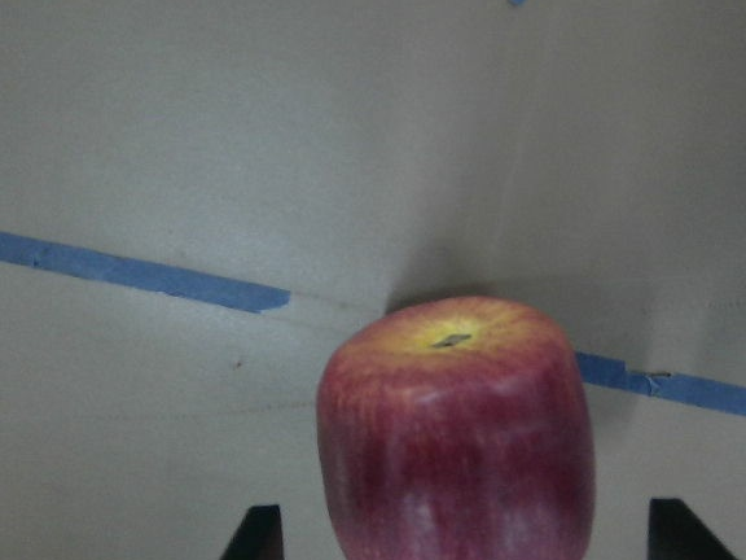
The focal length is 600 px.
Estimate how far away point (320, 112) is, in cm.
17.5
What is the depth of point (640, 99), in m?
0.17
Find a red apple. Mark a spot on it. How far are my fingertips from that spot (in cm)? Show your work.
Where the fingertips would meet: at (461, 515), depth ≈ 16.0 cm
Red apple: at (456, 437), depth ≈ 12.8 cm
Forward = object depth - fingertip depth = 12.8 - 16.0 = -3.2 cm
Right of the fingertips ≈ -0.3 cm
Down from the fingertips ≈ -2.8 cm
Distance = √(forward² + right² + down²) = √((-3.2)² + (-0.3)² + (-2.8)²) = 4.3 cm
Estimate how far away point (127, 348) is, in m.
0.20
